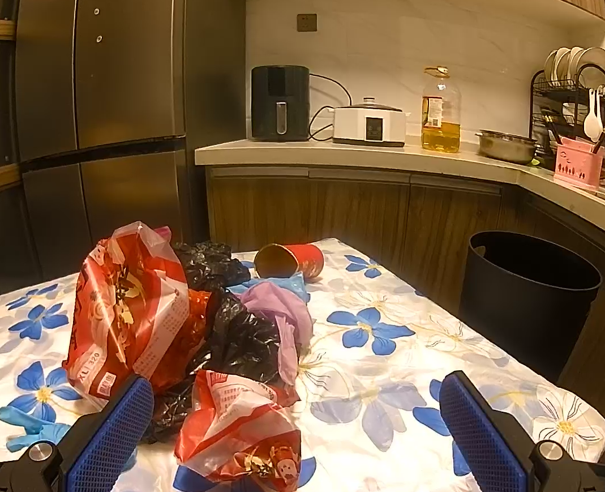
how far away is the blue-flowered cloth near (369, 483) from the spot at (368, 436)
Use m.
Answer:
I get 0.045m.
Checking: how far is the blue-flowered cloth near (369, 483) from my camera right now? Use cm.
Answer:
The blue-flowered cloth near (369, 483) sits about 20.8cm away.
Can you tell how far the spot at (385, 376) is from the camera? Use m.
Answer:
Its depth is about 0.314m.
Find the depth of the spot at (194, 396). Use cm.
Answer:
I'd estimate 22.9cm.
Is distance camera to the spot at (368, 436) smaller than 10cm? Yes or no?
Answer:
no
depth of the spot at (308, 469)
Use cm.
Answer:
22.1cm or so.
